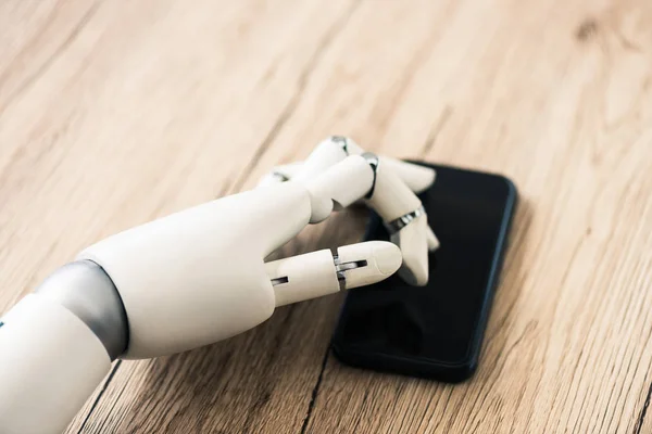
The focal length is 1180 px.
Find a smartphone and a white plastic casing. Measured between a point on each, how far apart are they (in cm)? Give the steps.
Smartphone: at (449, 290), depth ≈ 68.1 cm
White plastic casing: at (201, 269), depth ≈ 58.6 cm
Difference in the image plane ≈ 13.4 cm
Depth difference = 68.1 - 58.6 = 9.5 cm
Distance = √(difference in the image plane² + depth difference²) = √(13.4² + 9.5²) = 16.4 cm
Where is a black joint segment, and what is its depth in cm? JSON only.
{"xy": [374, 167], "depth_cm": 65.2}
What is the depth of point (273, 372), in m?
0.667
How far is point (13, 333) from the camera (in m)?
0.557
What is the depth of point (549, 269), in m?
0.702
